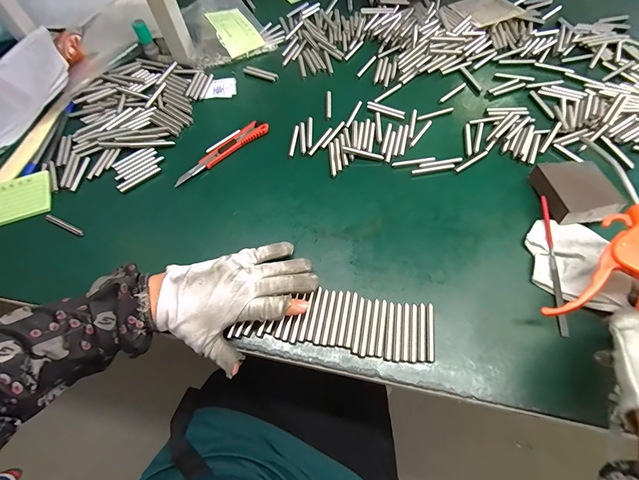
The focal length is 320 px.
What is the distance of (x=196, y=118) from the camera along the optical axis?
0.504 meters

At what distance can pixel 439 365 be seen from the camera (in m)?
0.323

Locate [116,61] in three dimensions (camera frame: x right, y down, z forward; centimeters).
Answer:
(-35.3, -31.0, 56.6)

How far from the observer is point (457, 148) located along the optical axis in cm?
45.2

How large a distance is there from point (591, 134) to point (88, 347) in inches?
25.78

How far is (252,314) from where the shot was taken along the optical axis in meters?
0.322

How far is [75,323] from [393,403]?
3.590ft

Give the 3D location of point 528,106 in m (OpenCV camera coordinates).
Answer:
(0.318, -0.202, 0.494)

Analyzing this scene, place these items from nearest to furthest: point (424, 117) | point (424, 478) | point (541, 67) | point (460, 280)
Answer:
1. point (460, 280)
2. point (424, 117)
3. point (541, 67)
4. point (424, 478)

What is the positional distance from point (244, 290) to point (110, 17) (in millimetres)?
680

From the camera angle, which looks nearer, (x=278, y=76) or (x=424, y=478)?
(x=278, y=76)

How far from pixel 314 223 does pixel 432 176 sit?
0.566ft

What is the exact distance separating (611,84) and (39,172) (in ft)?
2.837

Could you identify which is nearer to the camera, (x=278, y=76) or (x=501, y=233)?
(x=501, y=233)

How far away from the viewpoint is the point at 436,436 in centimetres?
107.8

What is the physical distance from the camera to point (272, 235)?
40.4 centimetres

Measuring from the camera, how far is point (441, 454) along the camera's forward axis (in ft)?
3.484

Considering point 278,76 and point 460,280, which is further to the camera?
point 278,76

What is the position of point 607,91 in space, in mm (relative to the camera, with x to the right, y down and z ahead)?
(437, -226, 493)

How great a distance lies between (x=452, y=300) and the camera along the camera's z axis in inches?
14.05

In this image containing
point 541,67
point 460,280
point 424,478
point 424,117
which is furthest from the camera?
point 424,478

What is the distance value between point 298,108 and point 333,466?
19.98 inches

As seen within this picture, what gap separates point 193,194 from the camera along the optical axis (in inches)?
18.00
